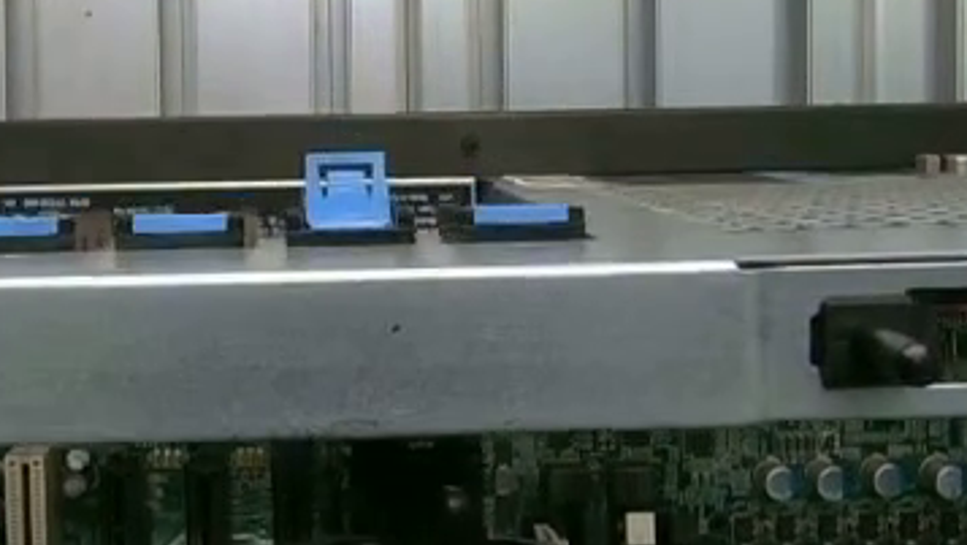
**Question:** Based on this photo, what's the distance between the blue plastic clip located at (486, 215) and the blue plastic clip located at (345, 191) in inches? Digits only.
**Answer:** 0.8

